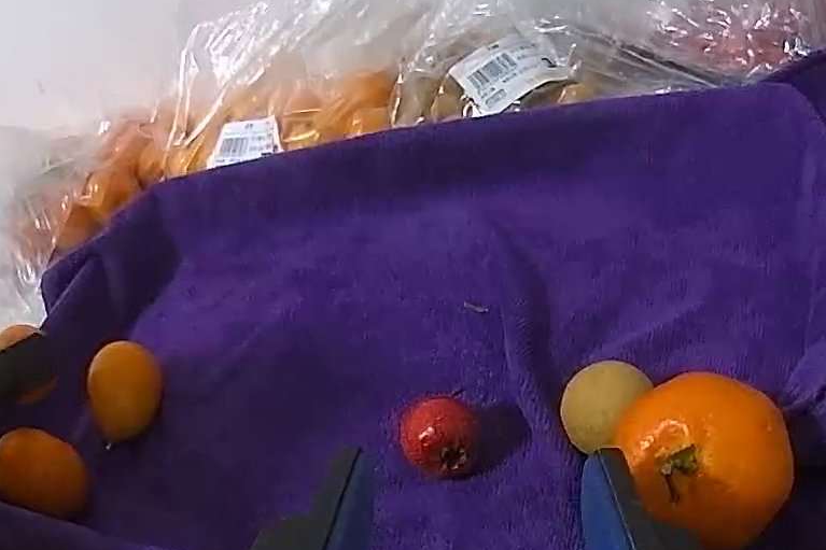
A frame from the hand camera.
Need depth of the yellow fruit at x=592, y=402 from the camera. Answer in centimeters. 16.6 cm.
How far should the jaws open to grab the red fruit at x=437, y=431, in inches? 0.9 in.
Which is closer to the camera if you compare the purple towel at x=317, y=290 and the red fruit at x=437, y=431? The red fruit.
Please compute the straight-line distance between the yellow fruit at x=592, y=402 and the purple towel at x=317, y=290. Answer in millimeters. 148 mm.
